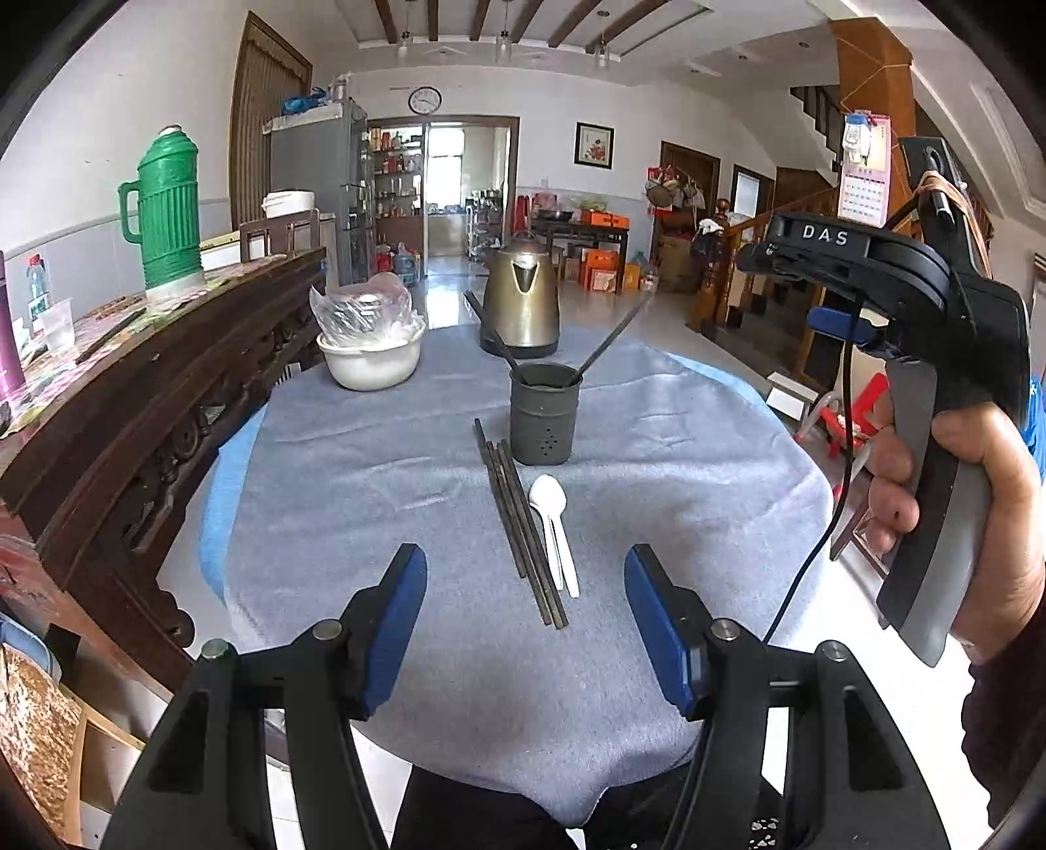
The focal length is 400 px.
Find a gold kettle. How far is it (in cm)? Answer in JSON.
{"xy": [521, 299], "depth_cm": 68.5}
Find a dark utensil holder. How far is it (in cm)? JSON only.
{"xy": [542, 411], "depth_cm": 42.7}
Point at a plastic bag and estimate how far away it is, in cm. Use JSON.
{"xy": [365, 317], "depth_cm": 54.0}
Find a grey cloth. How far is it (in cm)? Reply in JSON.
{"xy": [503, 701], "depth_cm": 24.2}
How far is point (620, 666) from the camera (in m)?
0.267
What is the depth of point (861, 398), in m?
1.360
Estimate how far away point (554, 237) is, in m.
4.040
